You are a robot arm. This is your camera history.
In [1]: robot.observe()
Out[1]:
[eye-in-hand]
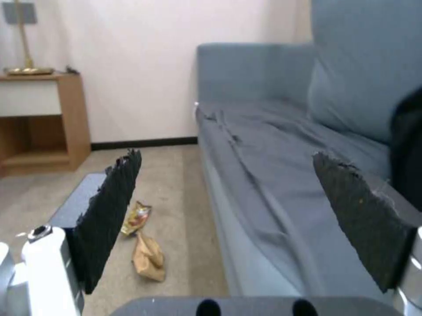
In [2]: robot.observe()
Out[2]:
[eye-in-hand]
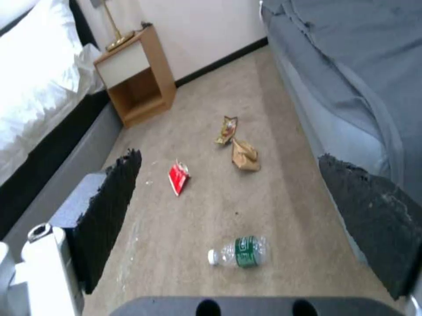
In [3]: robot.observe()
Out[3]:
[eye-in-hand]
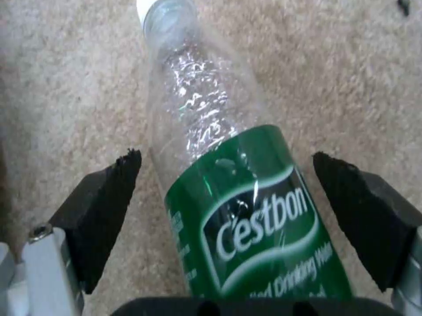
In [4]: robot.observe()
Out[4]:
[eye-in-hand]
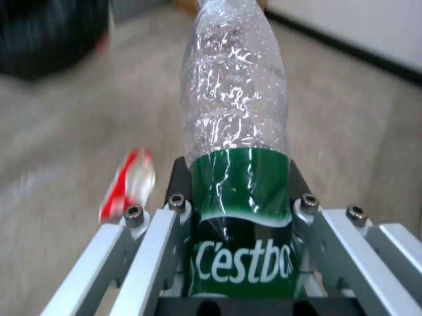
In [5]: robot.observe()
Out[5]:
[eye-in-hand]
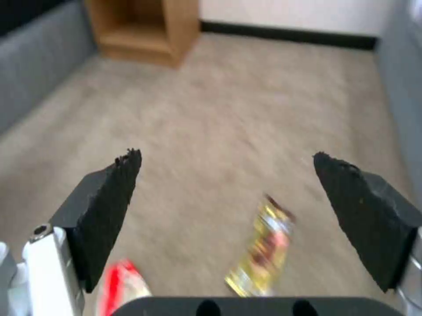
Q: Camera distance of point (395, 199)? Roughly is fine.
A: ~0.08 m
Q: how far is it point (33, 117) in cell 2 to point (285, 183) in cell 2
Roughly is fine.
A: ~1.22 m
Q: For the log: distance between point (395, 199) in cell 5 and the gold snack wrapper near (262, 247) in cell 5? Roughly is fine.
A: ~0.41 m
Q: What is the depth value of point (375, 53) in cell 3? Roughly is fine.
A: ~0.14 m
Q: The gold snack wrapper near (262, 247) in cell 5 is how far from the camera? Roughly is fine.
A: ~0.47 m
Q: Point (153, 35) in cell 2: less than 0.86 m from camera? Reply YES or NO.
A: NO
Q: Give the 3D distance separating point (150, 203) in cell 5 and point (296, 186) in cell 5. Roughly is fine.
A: ~0.39 m
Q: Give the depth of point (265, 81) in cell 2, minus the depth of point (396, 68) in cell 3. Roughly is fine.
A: 1.19 m
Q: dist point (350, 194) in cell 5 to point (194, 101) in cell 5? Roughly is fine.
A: ~0.73 m
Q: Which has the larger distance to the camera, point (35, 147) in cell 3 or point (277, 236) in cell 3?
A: point (35, 147) in cell 3
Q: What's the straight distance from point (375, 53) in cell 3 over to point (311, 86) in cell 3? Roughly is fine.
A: ~0.04 m
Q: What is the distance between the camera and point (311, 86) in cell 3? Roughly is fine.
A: ~0.14 m
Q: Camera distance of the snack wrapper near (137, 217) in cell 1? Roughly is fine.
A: ~0.94 m
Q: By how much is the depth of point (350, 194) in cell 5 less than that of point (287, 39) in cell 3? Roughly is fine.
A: 0.05 m
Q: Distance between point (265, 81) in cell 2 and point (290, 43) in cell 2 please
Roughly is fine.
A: ~0.63 m
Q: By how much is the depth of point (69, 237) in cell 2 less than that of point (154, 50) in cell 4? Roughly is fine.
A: 0.85 m
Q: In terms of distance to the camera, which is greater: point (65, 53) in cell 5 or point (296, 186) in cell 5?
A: point (65, 53) in cell 5
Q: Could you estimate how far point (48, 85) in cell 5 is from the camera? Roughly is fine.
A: ~0.85 m
